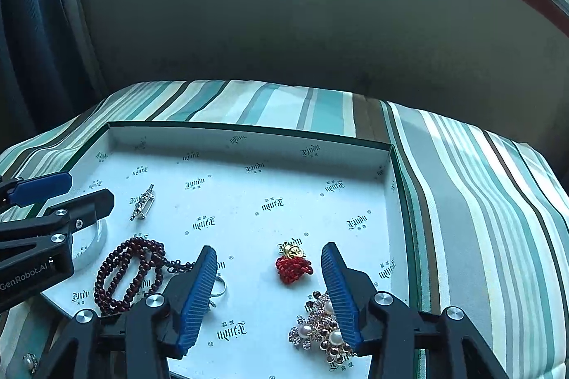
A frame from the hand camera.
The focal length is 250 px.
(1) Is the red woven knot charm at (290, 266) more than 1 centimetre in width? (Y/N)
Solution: Y
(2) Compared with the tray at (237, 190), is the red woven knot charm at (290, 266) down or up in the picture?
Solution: down
